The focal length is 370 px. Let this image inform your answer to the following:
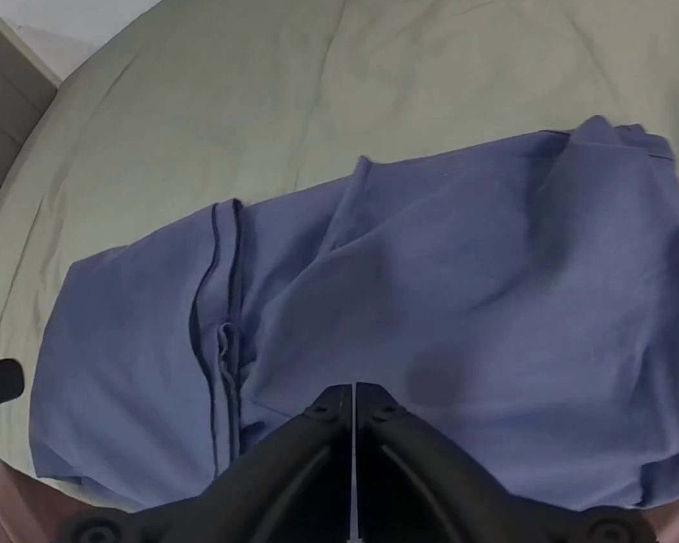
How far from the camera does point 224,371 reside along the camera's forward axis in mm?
177

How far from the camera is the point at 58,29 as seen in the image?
80.0cm

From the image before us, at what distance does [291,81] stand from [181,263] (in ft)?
0.650

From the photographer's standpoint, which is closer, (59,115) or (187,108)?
(187,108)

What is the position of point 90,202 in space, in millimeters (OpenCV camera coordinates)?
(-295, -75, 363)

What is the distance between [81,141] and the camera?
0.480 m

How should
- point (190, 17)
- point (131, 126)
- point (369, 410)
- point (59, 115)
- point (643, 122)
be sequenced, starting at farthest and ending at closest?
point (59, 115)
point (190, 17)
point (131, 126)
point (643, 122)
point (369, 410)

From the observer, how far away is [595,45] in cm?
19.7

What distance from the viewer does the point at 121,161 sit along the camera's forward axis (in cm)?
36.9

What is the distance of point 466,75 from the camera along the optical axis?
8.98 inches

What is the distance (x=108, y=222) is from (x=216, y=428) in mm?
268

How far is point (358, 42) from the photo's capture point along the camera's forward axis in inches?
11.46

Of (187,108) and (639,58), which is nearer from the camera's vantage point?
(639,58)

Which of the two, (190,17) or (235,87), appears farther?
(190,17)

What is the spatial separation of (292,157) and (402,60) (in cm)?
12.1

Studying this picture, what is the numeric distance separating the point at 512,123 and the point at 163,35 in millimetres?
688

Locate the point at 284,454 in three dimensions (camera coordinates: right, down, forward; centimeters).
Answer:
(-1.2, 4.0, 7.4)

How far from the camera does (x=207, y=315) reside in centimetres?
19.5

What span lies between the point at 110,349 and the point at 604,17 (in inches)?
18.25

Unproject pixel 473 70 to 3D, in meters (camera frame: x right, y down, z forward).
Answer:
(0.098, -0.145, 0.227)

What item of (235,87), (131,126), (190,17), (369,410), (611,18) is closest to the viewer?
(369,410)

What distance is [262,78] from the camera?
0.322 meters

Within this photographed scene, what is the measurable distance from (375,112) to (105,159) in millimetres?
362
